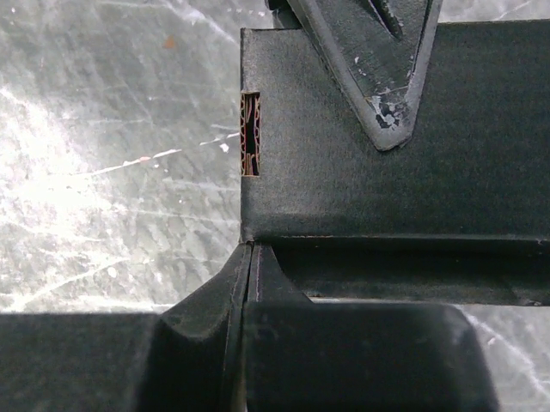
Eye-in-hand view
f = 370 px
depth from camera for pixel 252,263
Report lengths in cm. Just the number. 11.7
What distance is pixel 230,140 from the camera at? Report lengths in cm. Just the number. 33.0
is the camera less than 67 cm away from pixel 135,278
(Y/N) Y.
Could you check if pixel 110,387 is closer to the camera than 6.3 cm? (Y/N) Y.
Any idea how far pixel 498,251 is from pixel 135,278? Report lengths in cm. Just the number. 26.9
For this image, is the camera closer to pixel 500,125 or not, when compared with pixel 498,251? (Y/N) Y.
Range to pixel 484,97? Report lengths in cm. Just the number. 12.2
